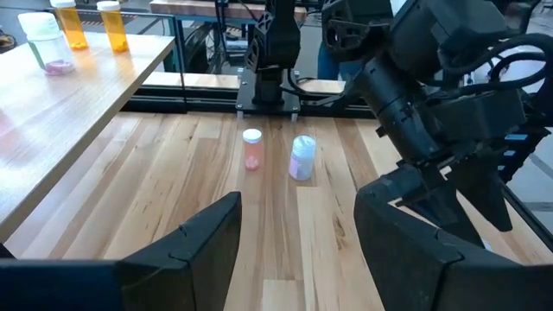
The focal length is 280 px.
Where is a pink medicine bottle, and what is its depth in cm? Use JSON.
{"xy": [252, 135], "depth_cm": 40.1}
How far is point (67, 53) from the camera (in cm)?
32.9
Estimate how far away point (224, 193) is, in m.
0.391
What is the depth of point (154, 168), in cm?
42.3
